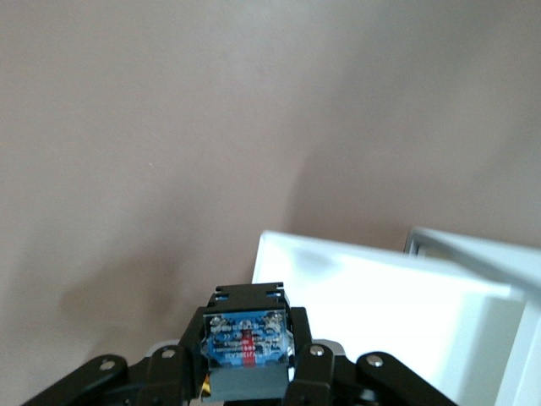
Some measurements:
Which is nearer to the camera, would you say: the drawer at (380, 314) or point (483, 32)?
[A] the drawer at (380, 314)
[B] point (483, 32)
A

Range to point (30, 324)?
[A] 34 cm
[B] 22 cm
A

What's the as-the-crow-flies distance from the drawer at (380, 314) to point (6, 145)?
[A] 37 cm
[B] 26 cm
A

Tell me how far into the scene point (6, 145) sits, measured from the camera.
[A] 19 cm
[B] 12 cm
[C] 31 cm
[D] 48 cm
C

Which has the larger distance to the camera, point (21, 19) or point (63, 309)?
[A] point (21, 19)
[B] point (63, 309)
B

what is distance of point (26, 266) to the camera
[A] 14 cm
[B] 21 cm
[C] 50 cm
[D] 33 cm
D

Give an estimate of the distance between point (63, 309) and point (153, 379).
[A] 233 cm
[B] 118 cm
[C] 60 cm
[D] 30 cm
D

